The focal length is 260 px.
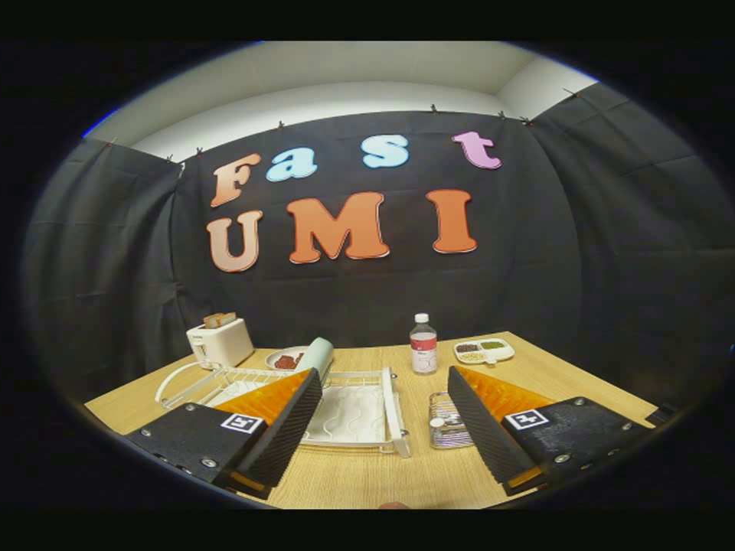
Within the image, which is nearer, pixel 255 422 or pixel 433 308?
pixel 255 422

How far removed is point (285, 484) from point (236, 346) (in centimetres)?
56.1

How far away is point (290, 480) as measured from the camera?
240mm

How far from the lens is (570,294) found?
0.696m

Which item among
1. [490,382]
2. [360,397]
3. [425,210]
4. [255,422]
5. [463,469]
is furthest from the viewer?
[425,210]

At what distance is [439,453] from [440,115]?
102.9 centimetres

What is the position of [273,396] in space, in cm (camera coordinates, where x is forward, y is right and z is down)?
(10.2, -4.4, 5.5)

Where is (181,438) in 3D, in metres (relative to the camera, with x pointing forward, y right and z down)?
(0.054, -0.065, 0.053)

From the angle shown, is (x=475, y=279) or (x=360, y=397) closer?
(x=360, y=397)

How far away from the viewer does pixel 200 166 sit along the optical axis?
0.950 metres

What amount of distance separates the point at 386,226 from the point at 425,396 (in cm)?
53.3

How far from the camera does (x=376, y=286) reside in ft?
2.639

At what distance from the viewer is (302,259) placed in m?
0.844

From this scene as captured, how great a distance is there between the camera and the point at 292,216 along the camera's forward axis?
85.8 cm

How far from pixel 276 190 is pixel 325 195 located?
0.206 meters

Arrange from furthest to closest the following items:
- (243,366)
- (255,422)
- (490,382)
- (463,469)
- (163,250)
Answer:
(163,250) → (243,366) → (463,469) → (490,382) → (255,422)

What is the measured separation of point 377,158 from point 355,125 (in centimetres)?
18.5

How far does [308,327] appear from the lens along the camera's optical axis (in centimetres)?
83.7

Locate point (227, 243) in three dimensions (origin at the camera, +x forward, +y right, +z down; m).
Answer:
(0.899, -0.554, -0.150)

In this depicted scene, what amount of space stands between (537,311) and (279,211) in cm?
97.8

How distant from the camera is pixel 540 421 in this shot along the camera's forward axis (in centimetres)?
6.5

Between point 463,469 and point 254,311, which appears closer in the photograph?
point 463,469

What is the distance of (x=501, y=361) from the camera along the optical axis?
0.532m
